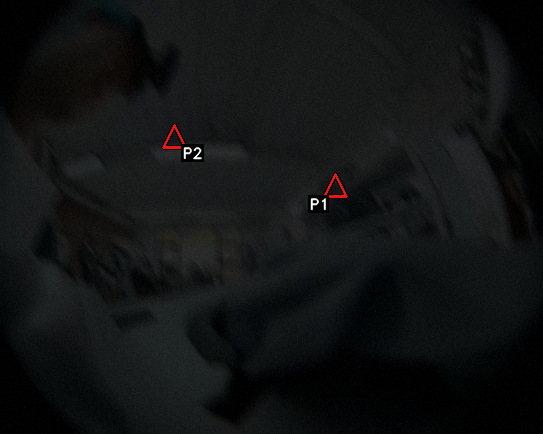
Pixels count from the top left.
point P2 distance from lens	1.36 m
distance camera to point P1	1.43 m
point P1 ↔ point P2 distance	2.24 m
